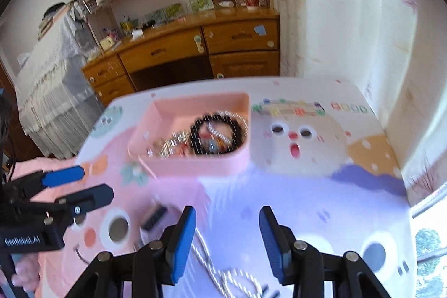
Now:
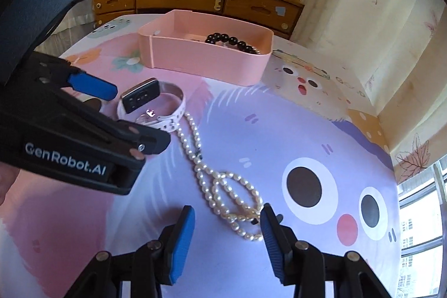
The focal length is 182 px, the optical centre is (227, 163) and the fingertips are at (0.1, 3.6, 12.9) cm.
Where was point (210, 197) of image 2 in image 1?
[222, 291]
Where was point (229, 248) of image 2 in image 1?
out of view
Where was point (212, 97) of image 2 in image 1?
[210, 200]
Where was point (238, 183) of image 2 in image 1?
[243, 278]
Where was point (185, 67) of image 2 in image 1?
[181, 175]
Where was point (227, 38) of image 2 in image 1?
[210, 119]
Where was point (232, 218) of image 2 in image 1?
out of view
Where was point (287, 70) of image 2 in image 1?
[276, 129]
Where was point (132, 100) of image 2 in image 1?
[149, 226]
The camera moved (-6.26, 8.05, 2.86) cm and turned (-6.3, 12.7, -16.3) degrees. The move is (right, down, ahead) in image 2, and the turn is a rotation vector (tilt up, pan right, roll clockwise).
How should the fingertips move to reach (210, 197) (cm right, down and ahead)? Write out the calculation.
Same point in image 1: (222, 291)
Lens distortion: too large to triangulate
Depth ≈ 13.5 cm
Right of the camera = (x − centre x) × depth ÷ focal length = (210 − 227) × 13.5 ÷ 182 = -1.3 cm
Down from the camera = (y − centre y) × depth ÷ focal length = (197 − 163) × 13.5 ÷ 182 = 2.5 cm
Offset = (right, down, depth) − fingertips = (-1.3, 2.5, 13.5) − (0.1, 3.6, 12.9) = (-1.4, -1.1, 0.6) cm
If I closed now, would that point be between the fingertips? maybe
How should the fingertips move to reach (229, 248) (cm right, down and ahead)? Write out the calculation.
Same point in image 1: out of view, so can't triangulate
Depth ≈ 12.1 cm
Right of the camera ≈ 0.2 cm
Down from the camera ≈ 6.1 cm
Offset = (right, down, depth) − fingertips = (0.2, 6.1, 12.1) − (0.1, 3.6, 12.9) = (0.1, 2.5, -0.8) cm
If I closed now, would that point be between the fingertips? no
